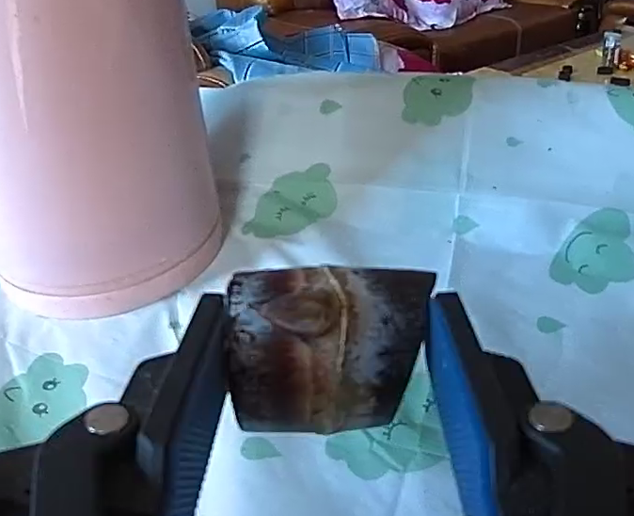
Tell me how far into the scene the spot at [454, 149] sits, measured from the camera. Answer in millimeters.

334 mm

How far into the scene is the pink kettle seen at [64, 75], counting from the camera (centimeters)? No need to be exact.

22 cm

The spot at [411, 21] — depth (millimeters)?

2345 mm

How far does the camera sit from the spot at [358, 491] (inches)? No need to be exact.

7 in

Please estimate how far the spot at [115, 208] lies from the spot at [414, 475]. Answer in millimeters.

173 mm

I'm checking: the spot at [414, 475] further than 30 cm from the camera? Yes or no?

no

